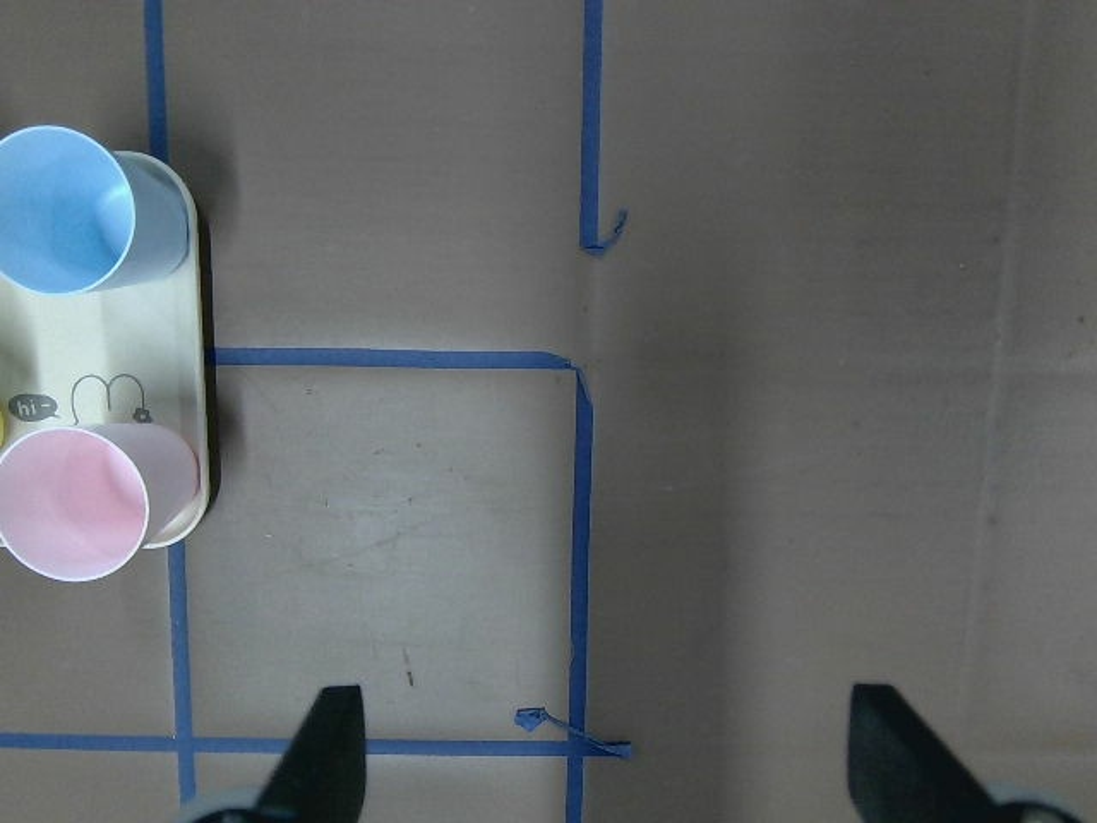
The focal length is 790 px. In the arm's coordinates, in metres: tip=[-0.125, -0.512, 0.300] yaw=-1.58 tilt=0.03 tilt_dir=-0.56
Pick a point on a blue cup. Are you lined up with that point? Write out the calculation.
Blue cup: pixel (93, 218)
Where the gripper would land: (569, 468)
Error right in the image ≈ -0.263 m
Error up in the image ≈ 0.148 m
Image right, in the arm's axes = (cos(yaw), sin(yaw)) = (cos(-1.58), sin(-1.58)) = (-0.009, -1.000)
Image up, in the arm's axes = (-sin(yaw), cos(yaw)) = (1.000, -0.009)
Move = error right · image right + error up · image up = -0.263 · (-0.009, -1.000) + 0.148 · (1.000, -0.009) = (0.150, 0.262) m
New position = tip + move = (-0.125, -0.512) + (0.150, 0.262) = (0.025, -0.250) m
Length of the move = √(0.150² + 0.262²) = 0.302 m
Lined up (within 0.02 m)? 0.302 ≥ 0.02, so no
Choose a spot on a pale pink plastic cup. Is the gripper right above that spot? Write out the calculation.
Pale pink plastic cup: pixel (86, 492)
Where the gripper would land: (569, 468)
Error right in the image ≈ -0.270 m
Error up in the image ≈ -0.004 m
Image right, in the arm's axes = (cos(yaw), sin(yaw)) = (cos(-1.58), sin(-1.58)) = (-0.009, -1.000)
Image up, in the arm's axes = (-sin(yaw), cos(yaw)) = (1.000, -0.009)
Move = error right · image right + error up · image up = -0.270 · (-0.009, -1.000) + (-0.004) · (1.000, -0.009) = (-0.002, 0.270) m
New position = tip + move = (-0.125, -0.512) + (-0.002, 0.270) = (-0.127, -0.242) m
Length of the move = √((-0.002)² + 0.270²) = 0.270 m
Lined up (within 0.02 m)? 0.270 ≥ 0.02, so no
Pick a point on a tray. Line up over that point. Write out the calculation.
Tray: pixel (112, 355)
Where the gripper would land: (569, 468)
Error right in the image ≈ -0.263 m
Error up in the image ≈ 0.071 m
Image right, in the arm's axes = (cos(yaw), sin(yaw)) = (cos(-1.58), sin(-1.58)) = (-0.009, -1.000)
Image up, in the arm's axes = (-sin(yaw), cos(yaw)) = (1.000, -0.009)
Move = error right · image right + error up · image up = -0.263 · (-0.009, -1.000) + 0.071 · (1.000, -0.009) = (0.073, 0.262) m
New position = tip + move = (-0.125, -0.512) + (0.073, 0.262) = (-0.052, -0.250) m
Length of the move = √(0.073² + 0.262²) = 0.272 m
Lined up before moving (within 0.02 m)? 0.272 ≥ 0.02, so no
